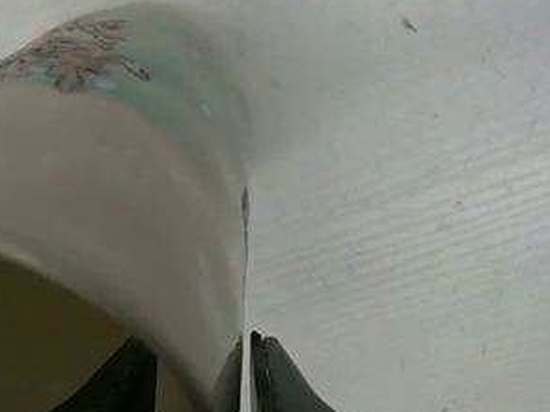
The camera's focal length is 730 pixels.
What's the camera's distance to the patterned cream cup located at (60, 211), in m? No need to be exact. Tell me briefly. The patterned cream cup located at (60, 211) appears at a camera distance of 0.10 m.
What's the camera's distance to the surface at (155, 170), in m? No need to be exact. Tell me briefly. The surface at (155, 170) appears at a camera distance of 0.13 m.
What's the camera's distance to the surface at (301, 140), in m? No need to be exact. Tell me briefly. The surface at (301, 140) appears at a camera distance of 0.24 m.
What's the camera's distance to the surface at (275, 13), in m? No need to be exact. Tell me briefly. The surface at (275, 13) appears at a camera distance of 0.23 m.
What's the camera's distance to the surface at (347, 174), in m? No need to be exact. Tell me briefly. The surface at (347, 174) appears at a camera distance of 0.24 m.
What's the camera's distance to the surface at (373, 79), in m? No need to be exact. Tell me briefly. The surface at (373, 79) appears at a camera distance of 0.23 m.
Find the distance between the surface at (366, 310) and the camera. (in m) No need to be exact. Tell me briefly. From the lens, the surface at (366, 310) is about 0.26 m away.
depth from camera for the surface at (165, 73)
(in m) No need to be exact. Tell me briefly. Measured from the camera, the surface at (165, 73) is 0.17 m away.
